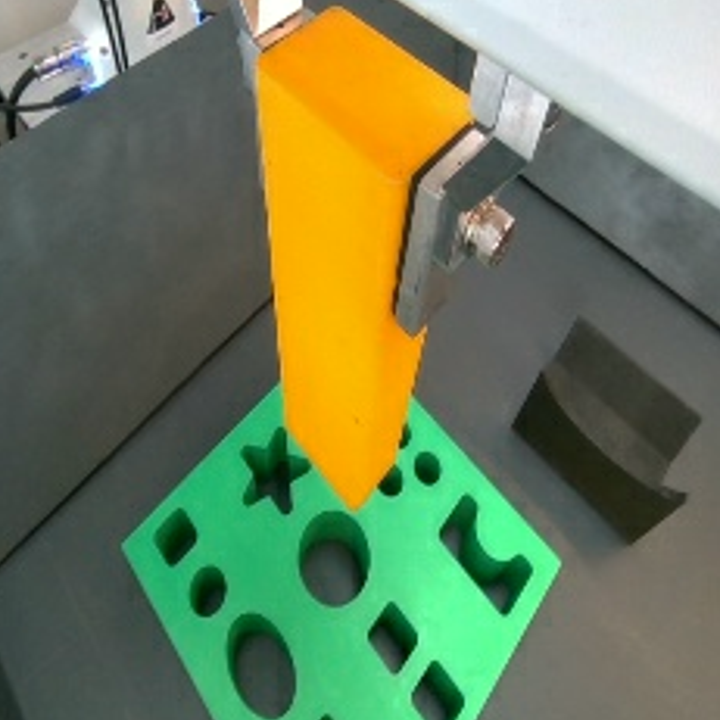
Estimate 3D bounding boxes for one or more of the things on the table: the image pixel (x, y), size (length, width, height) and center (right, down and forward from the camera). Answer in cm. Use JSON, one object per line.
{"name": "black curved block", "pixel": [609, 428], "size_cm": [11.8, 11.4, 6.3], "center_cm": [22.2, 2.9, 45.1]}

